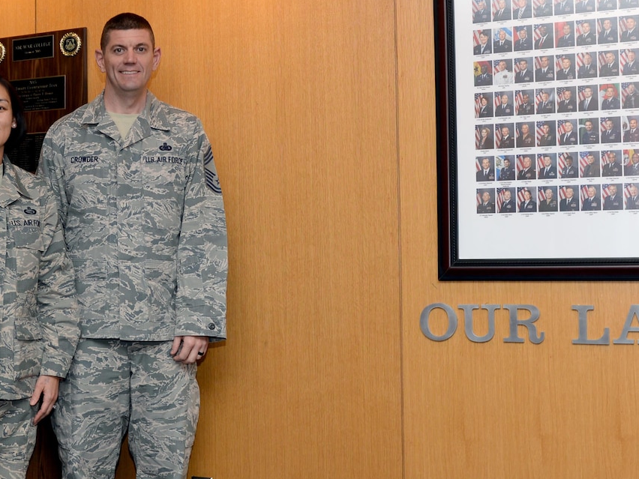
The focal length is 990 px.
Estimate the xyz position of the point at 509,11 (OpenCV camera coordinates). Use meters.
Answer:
(0.56, -0.68, 3.08)

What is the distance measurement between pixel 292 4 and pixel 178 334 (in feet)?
3.83

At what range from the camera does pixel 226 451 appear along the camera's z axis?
3.33 meters

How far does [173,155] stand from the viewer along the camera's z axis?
3.14 m

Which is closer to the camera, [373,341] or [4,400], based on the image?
[4,400]

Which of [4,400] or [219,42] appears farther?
[219,42]

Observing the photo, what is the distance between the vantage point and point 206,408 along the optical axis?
3348 mm

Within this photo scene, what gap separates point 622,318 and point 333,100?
1096 mm

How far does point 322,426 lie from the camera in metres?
3.23

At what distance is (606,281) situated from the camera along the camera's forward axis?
2989 mm

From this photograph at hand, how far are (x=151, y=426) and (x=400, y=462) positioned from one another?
2.56ft

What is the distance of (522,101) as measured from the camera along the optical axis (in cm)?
307

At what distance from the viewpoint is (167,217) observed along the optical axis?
3106 mm

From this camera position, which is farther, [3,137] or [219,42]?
[219,42]

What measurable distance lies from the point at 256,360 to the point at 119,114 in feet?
3.06

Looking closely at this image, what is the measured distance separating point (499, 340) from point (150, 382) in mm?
1068

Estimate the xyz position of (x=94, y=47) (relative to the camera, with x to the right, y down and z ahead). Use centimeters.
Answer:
(-82, -70, 354)

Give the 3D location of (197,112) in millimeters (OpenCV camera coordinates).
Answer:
(-425, -443, 3421)

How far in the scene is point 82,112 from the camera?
316 centimetres

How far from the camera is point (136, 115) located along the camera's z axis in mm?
3148

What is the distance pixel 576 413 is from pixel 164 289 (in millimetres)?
1269
